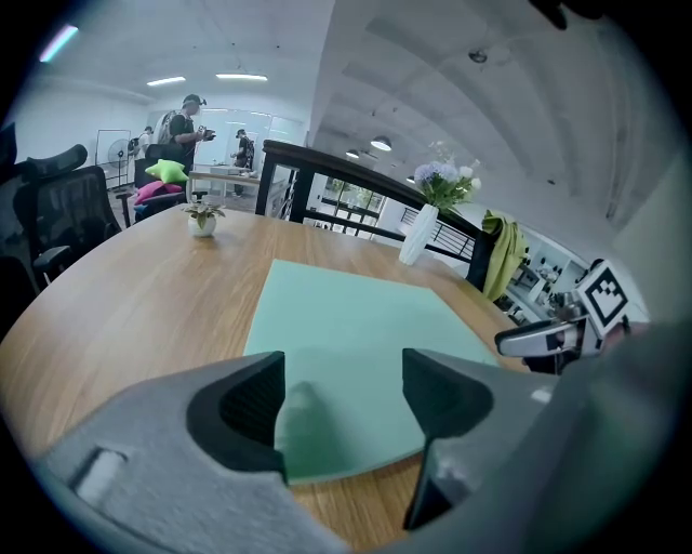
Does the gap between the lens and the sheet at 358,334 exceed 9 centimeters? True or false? true
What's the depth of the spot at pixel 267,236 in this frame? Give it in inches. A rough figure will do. Roughly 15 inches from the viewpoint.
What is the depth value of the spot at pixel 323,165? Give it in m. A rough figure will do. 0.55 meters or so.
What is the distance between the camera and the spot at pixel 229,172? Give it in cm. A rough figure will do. 133 centimeters, roughly.
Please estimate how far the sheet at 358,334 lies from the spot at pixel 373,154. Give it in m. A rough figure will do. I get 7.38 meters.
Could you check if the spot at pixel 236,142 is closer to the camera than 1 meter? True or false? false
